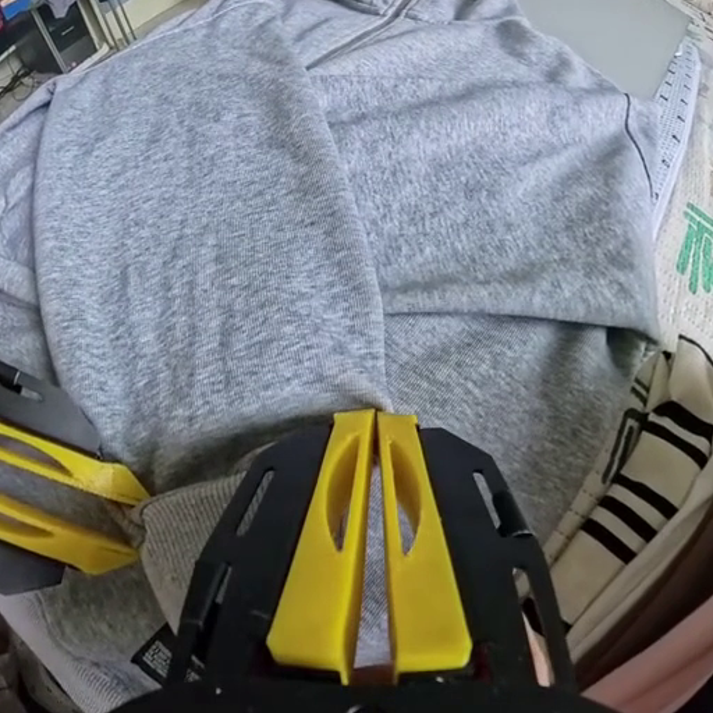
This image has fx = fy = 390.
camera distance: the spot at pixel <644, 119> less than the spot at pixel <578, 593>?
no

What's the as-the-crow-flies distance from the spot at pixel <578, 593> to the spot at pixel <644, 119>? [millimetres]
437 millimetres

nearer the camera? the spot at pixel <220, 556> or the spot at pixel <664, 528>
the spot at pixel <220, 556>

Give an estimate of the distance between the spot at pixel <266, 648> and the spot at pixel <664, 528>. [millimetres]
214 millimetres

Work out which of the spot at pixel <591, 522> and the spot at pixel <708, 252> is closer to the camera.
the spot at pixel <591, 522>

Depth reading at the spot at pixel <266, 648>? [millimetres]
54 millimetres

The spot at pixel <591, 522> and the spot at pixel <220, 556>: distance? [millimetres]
198 millimetres

